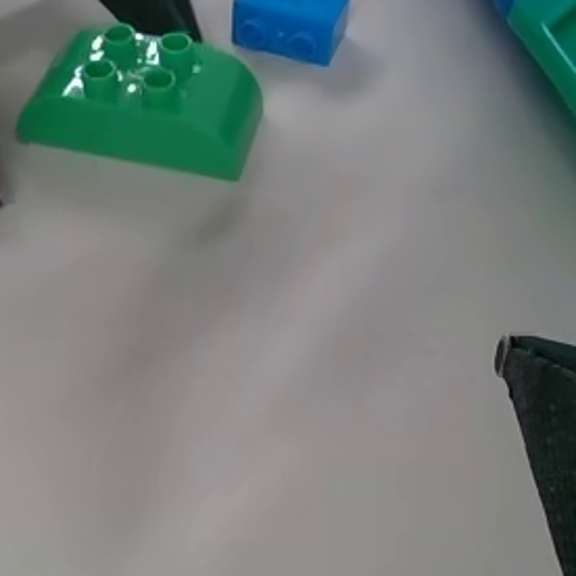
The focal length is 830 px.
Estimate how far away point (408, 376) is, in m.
0.176
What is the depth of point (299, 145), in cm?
22.3
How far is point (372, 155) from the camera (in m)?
0.219
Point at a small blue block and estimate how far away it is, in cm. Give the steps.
Pixel: (291, 17)
Edges: (234, 4), (343, 29)
Size in the image = sqrt((343 - 234)**2 + (29 - 4)**2) = 112 px
True size ~ 3.2 cm
Distance = focal length * true size / size in the image = 830 * 3.2 / 112 = 23.7 cm
